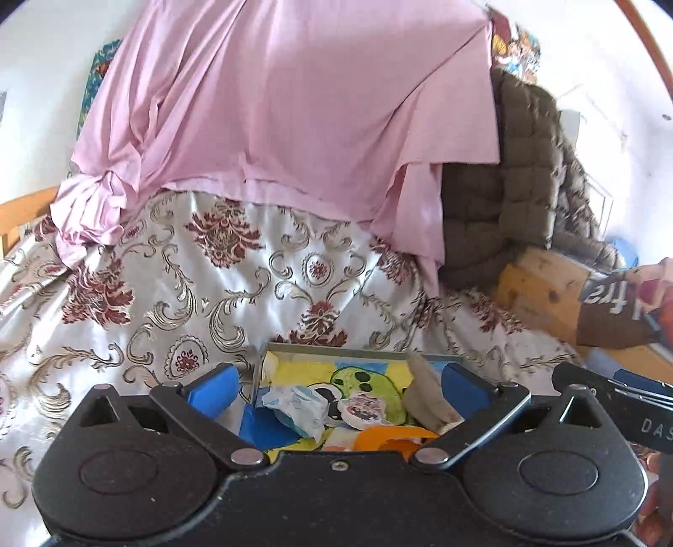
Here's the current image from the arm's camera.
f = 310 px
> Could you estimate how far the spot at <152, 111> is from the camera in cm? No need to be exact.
roughly 69 cm
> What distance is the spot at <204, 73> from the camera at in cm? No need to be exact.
roughly 69 cm
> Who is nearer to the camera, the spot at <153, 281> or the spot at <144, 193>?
the spot at <153, 281>
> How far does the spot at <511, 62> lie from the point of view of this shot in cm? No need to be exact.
roughly 95 cm
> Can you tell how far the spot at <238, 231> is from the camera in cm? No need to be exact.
roughly 58 cm
